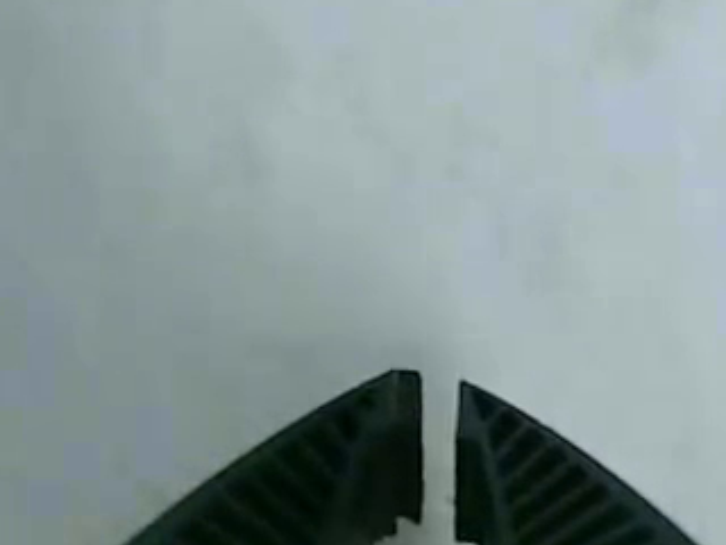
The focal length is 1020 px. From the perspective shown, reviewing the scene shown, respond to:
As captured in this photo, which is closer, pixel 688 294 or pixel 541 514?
pixel 541 514

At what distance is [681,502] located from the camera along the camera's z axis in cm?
14.4

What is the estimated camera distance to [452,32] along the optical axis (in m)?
0.151

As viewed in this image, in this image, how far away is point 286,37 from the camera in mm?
154

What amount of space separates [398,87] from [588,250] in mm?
37

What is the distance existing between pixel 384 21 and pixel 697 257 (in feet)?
0.191

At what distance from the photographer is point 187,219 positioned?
154mm

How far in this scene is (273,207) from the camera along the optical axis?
0.153 meters

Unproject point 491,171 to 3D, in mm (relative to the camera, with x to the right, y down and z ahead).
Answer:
(19, -15, 150)

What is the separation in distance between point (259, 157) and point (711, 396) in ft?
0.245

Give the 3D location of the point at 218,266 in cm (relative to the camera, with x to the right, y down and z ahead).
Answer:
(-2.1, -0.1, 15.3)

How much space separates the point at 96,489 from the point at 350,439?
49mm

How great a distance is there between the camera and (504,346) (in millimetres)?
148

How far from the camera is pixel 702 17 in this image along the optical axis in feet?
0.482

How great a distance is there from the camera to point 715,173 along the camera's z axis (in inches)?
5.73

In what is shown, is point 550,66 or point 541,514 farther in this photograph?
point 550,66

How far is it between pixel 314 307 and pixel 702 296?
0.057m

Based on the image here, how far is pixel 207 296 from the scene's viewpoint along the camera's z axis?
15.3 cm

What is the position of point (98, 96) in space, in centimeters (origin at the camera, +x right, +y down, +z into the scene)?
(-3.8, -2.6, 15.6)

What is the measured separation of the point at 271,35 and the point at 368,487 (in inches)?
2.84

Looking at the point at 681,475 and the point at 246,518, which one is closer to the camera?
the point at 246,518
